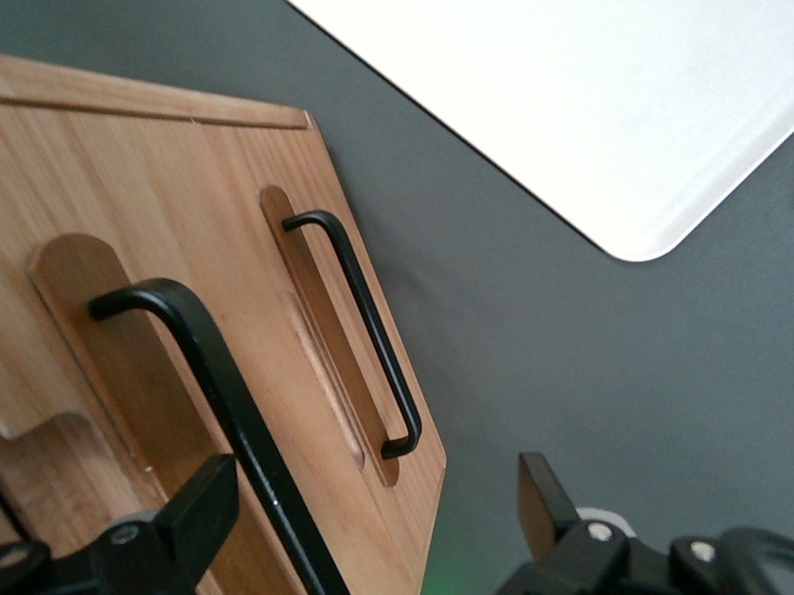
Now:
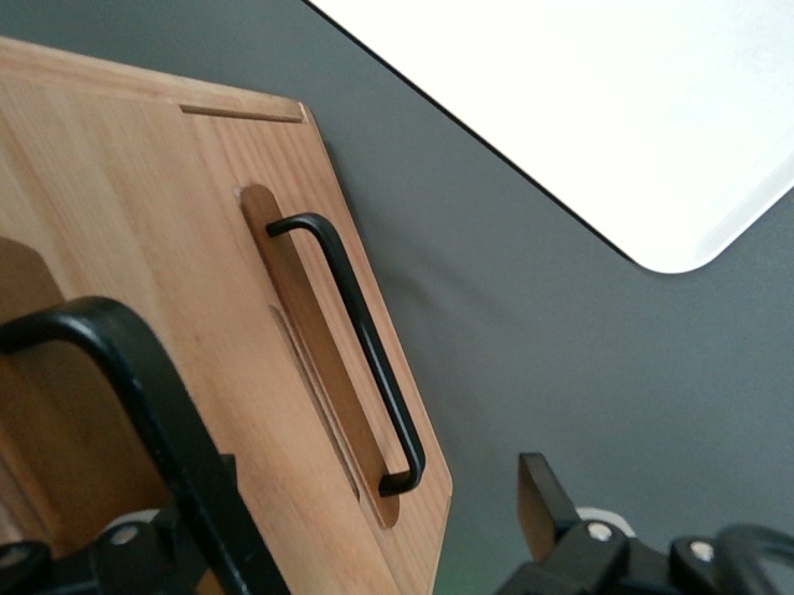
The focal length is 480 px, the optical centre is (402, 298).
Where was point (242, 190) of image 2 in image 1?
[261, 191]
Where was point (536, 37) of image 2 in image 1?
[515, 53]
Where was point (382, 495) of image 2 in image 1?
[384, 457]
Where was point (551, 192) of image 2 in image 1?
[531, 190]
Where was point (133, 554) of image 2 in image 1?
on the gripper
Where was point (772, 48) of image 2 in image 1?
[718, 64]
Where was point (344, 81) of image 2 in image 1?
[344, 91]
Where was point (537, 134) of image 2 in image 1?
[518, 138]
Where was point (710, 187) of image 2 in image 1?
[669, 185]
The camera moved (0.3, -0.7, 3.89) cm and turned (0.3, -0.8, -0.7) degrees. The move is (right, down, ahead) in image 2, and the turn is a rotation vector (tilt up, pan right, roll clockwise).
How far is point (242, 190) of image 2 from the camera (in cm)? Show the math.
Same point in image 1: (261, 191)
Lens distortion: small
Corrected for the turn = (261, 191) rotated by (-0.3, 0.8, 0.7) degrees = (270, 192)
Shift in x = 270 − 242 = 28 px
Pixels from centre = 270 − 402 = -132 px
Depth = (focal length × move right − pixels from centre × move ahead) / shift = (480 × 0.3 − (-132) × 3.89) / 28 = (144 − (-513.48)) / 28 = 657.48 / 28 = 23.5 cm
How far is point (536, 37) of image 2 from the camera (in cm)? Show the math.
Same point in image 1: (515, 53)
Lens distortion: small
Corrected for the turn = (515, 53) rotated by (-0.3, 0.8, 0.7) degrees = (525, 57)
Shift in y = 57 − 37 = 20 px
Pixels from centre = 57 − 298 = -241 px
Depth = (focal length × move down − pixels from centre × move ahead) / shift = (480 × (-0.7) − (-241) × 3.89) / 20 = (-336 − (-937.49)) / 20 = 601.49 / 20 = 30.1 cm
